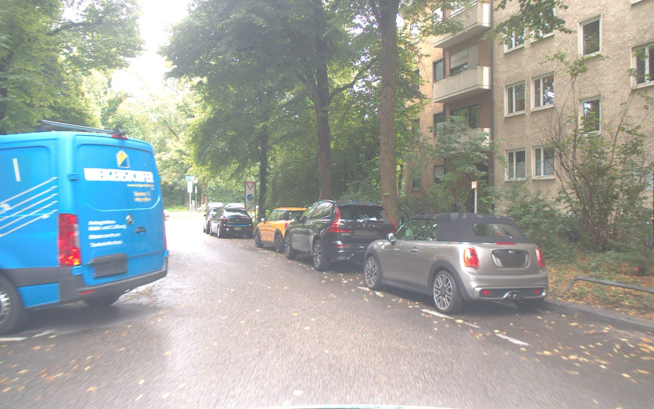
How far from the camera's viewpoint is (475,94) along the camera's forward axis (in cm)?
2731

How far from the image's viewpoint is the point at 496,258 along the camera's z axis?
26.3 feet

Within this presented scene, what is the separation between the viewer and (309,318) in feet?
24.5

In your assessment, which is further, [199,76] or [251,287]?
[199,76]

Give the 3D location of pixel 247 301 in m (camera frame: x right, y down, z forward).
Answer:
(-1.34, 1.50, 8.67)

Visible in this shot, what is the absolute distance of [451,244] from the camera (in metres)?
8.22

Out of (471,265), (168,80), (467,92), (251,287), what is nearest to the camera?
(471,265)

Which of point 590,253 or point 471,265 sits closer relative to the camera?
point 471,265

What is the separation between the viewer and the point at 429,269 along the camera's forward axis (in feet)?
28.4

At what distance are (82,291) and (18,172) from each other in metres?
1.54

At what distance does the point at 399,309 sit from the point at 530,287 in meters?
1.92

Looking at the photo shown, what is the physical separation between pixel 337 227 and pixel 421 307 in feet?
14.8

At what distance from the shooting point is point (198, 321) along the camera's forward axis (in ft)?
23.5

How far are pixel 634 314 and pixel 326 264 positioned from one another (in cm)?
693

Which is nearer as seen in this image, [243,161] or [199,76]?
[199,76]

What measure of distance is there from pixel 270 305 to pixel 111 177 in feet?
9.93

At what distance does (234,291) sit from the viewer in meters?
9.59

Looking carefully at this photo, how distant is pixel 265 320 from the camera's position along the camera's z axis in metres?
7.36

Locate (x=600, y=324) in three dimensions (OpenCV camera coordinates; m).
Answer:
(3.58, 1.57, 7.33)

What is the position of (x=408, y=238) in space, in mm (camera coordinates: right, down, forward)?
(1327, 622, 9591)

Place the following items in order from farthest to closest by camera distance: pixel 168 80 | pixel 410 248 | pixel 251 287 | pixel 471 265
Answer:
pixel 168 80 > pixel 251 287 > pixel 410 248 > pixel 471 265

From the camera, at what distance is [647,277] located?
9539 mm

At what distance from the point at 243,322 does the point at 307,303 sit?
5.71 ft
